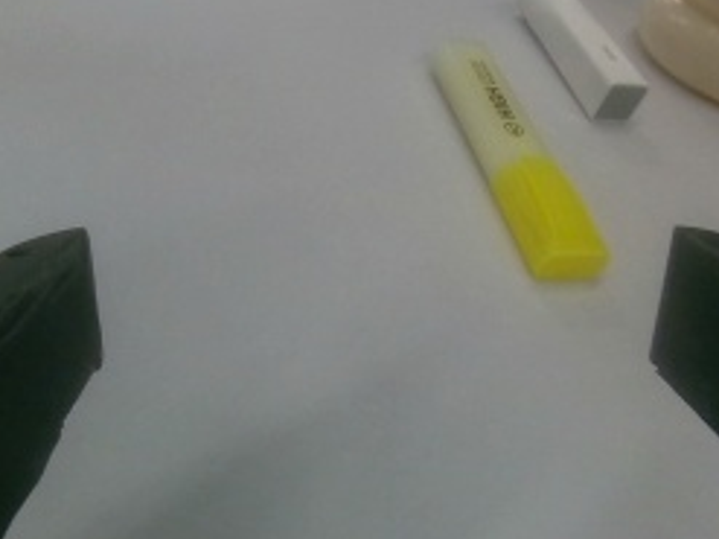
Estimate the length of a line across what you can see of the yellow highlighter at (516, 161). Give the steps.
Real size ≈ 2.2 cm
Endpoints: (486, 177), (544, 148)
Apparent size = √((544 - 486)² + (177 - 148)²) = 65 px
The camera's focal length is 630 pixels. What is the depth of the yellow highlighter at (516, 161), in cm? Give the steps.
Distance = focal length · real size / apparent size = 630 · 2.2 / 65 = 21.3 cm
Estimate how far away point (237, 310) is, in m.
0.166
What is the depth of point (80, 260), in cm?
8.2
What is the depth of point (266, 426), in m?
0.145
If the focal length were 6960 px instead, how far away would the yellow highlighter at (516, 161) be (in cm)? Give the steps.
Distance = focal length · real size / apparent size = 6960 · 2.2 / 65 = 235.6 cm
